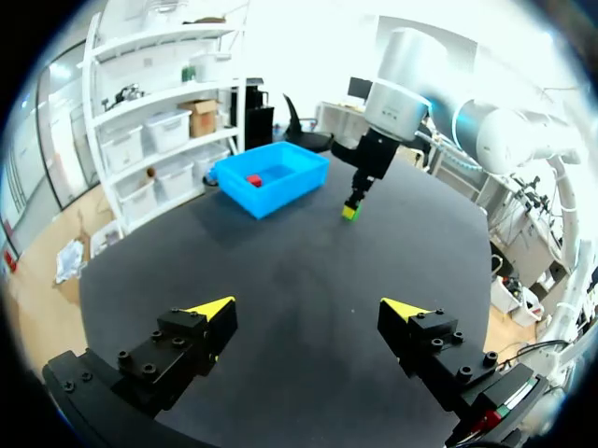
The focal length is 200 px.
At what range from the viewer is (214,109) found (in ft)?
3.598

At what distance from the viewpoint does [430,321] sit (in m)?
0.066

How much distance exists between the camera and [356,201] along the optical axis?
0.357 m

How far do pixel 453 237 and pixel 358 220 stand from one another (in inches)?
11.65

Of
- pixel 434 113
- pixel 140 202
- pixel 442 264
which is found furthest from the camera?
pixel 140 202

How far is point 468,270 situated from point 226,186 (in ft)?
1.994

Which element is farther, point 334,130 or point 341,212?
point 334,130

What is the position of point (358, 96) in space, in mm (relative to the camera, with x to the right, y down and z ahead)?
(841, -2189, 2660)

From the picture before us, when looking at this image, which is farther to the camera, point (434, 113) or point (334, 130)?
point (334, 130)

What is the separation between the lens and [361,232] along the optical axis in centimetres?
39.6

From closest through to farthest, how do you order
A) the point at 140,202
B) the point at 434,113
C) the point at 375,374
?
1. the point at 375,374
2. the point at 434,113
3. the point at 140,202

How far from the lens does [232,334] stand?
0.095 m

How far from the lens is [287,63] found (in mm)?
1793

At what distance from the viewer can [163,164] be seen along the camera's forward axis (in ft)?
3.897

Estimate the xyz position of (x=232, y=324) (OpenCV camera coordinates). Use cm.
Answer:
(-4.3, 5.5, 9.8)

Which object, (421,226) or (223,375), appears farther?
(421,226)

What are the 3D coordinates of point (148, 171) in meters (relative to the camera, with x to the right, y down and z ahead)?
(-1.061, -0.382, 0.953)

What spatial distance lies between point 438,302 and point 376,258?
0.504ft

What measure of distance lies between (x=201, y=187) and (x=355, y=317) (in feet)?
5.059

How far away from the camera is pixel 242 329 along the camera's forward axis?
22.5 cm

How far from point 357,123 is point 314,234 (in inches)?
122.34

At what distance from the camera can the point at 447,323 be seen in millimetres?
62

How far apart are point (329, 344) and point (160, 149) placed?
53.88 inches
